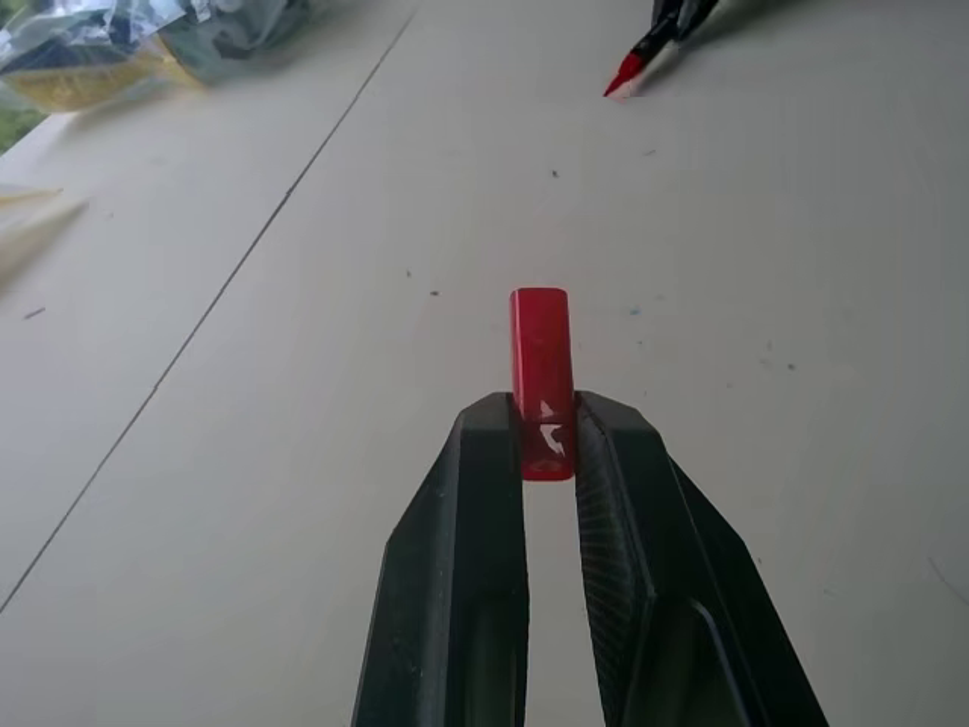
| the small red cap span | 0.03 m |
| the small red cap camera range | 0.10 m |
